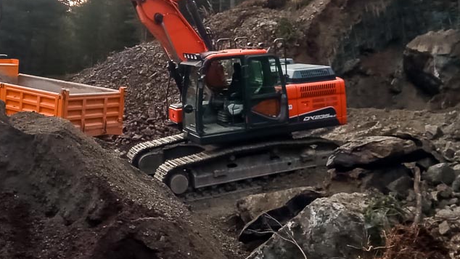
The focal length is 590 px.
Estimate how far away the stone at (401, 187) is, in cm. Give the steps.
Edges: (386, 186), (413, 186)
Actual size ≈ 33.7 cm
Size in pixels = 413 - 386 = 27 px
Depth = focal length · actual size / size in pixels = 590 · 33.7 / 27 = 736.4 cm
